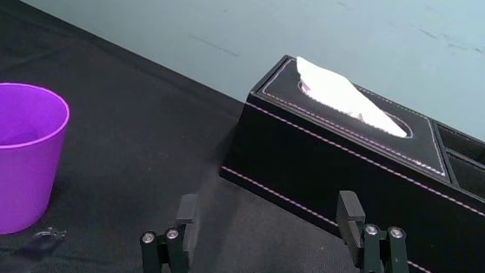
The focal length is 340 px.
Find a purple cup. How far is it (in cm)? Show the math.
Pixel: (16, 122)
Edges: (17, 83), (17, 231)
Apparent size = 231 - 83 = 148 px
True size ≈ 9.6 cm
Depth = focal length · true size / apparent size = 340 · 9.6 / 148 = 22.1 cm
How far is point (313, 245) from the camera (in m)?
0.289
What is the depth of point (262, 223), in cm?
29.3
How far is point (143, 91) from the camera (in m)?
0.409
